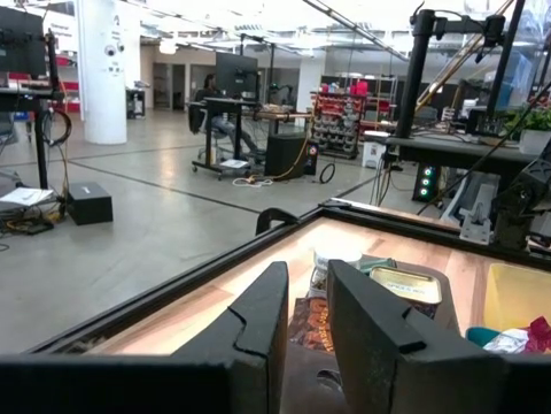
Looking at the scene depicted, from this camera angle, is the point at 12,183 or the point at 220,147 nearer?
the point at 12,183

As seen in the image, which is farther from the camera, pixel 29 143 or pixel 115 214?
pixel 29 143

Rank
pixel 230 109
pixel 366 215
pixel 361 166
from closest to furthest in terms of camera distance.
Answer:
pixel 366 215 → pixel 230 109 → pixel 361 166

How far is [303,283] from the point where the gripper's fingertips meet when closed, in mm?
421

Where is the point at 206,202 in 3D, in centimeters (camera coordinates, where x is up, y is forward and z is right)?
(3.7, 355.7, -66.5)

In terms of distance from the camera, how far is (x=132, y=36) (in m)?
5.862

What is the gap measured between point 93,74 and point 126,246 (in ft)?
11.929

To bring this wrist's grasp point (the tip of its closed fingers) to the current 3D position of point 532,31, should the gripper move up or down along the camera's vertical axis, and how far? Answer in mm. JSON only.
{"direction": "up", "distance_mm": 649}

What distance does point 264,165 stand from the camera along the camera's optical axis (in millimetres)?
4900

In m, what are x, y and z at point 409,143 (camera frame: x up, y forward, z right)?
(0.208, 1.216, 0.436)

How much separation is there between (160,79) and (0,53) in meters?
4.128

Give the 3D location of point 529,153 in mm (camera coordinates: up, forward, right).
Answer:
(151, 1047, 719)

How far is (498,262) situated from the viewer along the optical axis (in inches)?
25.64

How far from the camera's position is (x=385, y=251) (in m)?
0.661

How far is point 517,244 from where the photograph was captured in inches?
26.46

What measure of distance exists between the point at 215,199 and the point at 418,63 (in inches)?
109.26

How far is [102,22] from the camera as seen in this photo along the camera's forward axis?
16.146ft

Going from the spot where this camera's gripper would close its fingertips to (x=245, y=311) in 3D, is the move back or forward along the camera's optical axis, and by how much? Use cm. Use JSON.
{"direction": "back", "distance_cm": 3.6}

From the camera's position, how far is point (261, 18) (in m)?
5.630

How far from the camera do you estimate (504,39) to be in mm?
1058

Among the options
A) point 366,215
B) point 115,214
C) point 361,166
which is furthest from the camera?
point 361,166

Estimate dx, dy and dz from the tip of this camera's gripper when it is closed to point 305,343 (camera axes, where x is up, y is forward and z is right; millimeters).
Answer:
(-79, 160, 12)

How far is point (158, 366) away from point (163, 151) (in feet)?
19.100

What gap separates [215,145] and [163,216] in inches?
86.88

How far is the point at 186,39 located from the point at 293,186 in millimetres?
3305

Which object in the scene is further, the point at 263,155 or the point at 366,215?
the point at 263,155

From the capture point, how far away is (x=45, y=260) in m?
2.268
